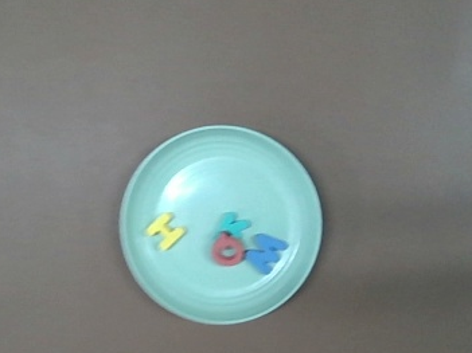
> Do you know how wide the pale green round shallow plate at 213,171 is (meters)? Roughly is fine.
The pale green round shallow plate at 213,171: about 0.20 meters.
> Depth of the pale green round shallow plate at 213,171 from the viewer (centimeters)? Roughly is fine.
I'd say 54 centimeters.
